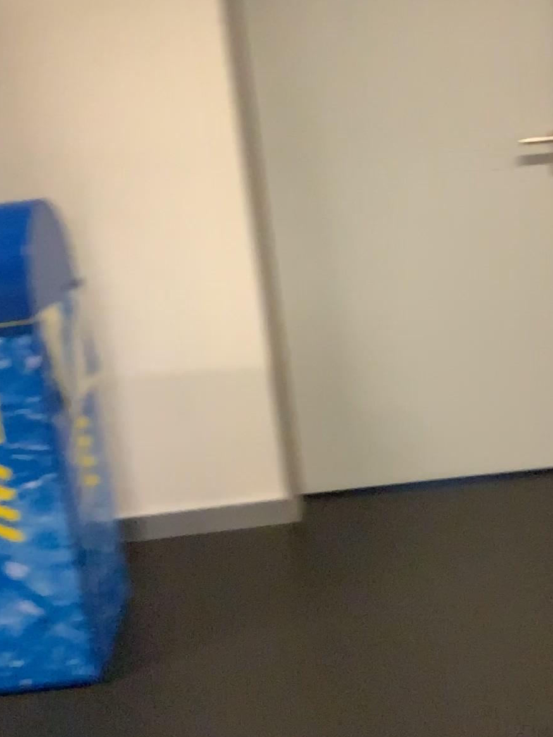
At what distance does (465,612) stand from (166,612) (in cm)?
74

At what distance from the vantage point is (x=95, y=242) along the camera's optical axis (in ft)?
9.05

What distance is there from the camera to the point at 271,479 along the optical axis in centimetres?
299

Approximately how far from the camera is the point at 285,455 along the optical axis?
2976 mm

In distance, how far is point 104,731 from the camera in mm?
2263

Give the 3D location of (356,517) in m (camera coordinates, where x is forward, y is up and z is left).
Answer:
(2.99, -0.43, -0.23)

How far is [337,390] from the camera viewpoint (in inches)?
119

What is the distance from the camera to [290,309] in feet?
9.67

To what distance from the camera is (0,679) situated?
2433mm

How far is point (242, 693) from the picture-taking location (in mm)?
2306

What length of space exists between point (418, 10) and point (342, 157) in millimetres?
444

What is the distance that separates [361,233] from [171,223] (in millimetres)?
537

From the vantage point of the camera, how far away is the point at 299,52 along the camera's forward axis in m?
2.69

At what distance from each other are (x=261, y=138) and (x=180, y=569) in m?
1.19

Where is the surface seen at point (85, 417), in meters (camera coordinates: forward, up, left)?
(2.41, -0.11, 0.44)

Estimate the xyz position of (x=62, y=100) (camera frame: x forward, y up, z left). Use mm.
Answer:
(2624, 694, 555)
